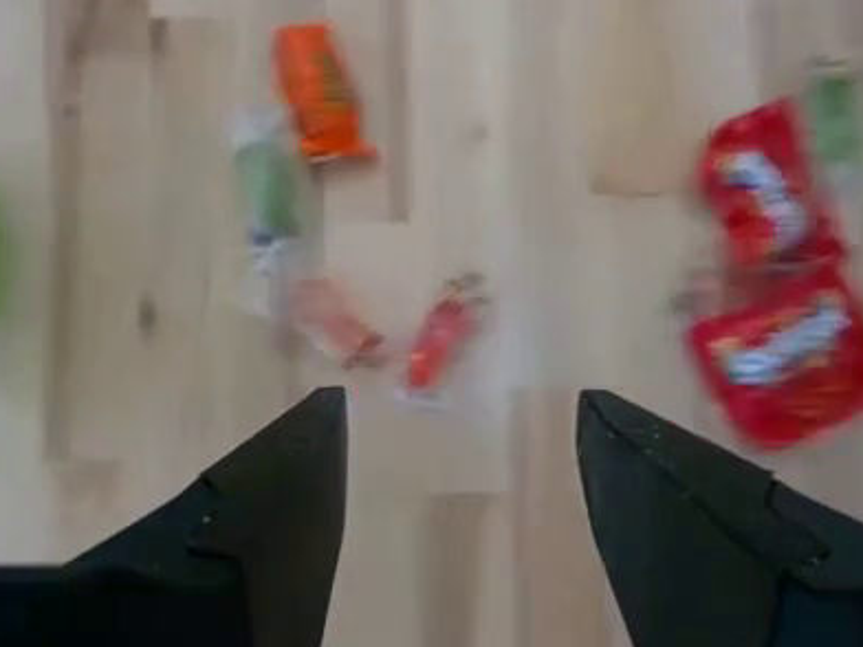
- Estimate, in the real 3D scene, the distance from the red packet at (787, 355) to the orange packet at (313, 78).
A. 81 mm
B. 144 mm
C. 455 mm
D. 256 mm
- D
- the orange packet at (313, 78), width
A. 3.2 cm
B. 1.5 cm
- A
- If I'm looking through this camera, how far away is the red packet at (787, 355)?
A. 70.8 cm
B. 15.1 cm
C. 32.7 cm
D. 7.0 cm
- C
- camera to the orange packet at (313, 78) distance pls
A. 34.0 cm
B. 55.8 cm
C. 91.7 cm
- A
